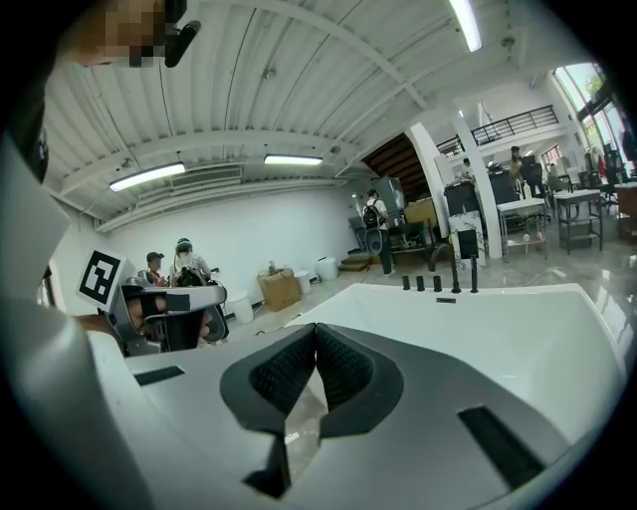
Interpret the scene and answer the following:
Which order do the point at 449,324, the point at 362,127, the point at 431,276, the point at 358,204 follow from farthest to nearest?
the point at 358,204 → the point at 362,127 → the point at 431,276 → the point at 449,324

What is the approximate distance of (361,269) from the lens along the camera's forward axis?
3.59m

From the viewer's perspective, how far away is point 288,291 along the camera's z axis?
269.9 centimetres

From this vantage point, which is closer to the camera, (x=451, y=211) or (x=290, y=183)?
(x=451, y=211)

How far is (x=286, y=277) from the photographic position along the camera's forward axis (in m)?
2.71

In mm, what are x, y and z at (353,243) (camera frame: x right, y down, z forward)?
(1128, -270, 4833)

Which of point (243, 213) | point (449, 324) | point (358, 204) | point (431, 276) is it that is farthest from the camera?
point (358, 204)

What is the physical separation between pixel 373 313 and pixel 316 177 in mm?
3937

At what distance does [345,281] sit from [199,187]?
3436mm

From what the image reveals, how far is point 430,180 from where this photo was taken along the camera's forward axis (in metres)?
2.35

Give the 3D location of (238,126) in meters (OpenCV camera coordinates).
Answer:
(-1.133, -1.762, 1.585)

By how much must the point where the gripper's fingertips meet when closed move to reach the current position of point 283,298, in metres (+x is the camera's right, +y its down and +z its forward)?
(-0.653, 0.797, 2.529)

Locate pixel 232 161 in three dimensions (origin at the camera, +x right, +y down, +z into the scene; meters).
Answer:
(-1.495, -1.548, 2.149)

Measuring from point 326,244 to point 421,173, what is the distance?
3.26m

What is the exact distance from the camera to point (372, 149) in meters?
2.94

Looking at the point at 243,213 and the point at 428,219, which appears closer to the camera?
the point at 428,219

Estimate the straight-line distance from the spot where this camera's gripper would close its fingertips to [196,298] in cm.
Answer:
14.3

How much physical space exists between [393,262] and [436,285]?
2.66 metres

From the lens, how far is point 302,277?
3111 mm

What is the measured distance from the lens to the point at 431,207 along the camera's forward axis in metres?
2.40

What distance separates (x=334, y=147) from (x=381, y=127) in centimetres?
117.2

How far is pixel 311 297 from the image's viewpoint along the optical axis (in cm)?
282.8

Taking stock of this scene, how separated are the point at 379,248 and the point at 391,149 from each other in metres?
2.52

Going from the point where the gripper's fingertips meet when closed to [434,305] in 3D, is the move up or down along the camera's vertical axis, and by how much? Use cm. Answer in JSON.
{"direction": "down", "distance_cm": 25.3}

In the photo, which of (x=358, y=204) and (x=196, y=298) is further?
(x=358, y=204)

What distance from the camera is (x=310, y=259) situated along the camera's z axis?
391.1 cm

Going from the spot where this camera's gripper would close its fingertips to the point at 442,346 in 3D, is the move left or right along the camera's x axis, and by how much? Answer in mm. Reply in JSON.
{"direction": "right", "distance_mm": 735}
